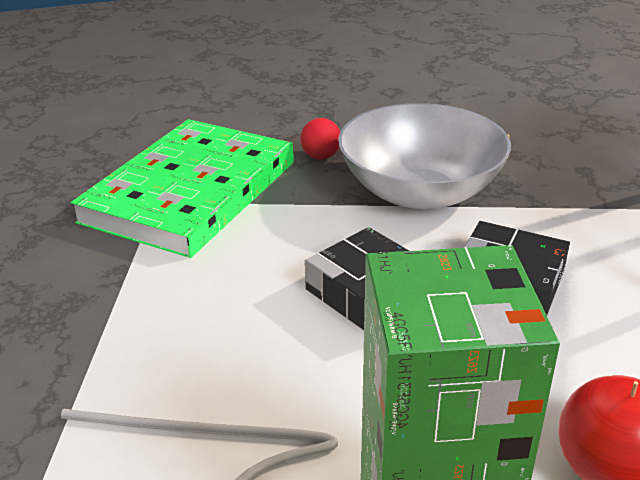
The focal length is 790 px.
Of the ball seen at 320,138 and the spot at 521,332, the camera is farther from the ball seen at 320,138.
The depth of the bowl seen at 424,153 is thirty-two inches.
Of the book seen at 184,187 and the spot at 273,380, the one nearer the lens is the spot at 273,380.
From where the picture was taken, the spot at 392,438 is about thirteen inches away.
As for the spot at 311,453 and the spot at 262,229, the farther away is the spot at 262,229.
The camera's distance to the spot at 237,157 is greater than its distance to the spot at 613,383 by thirteen inches.
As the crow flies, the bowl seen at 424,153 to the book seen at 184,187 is ten inches.
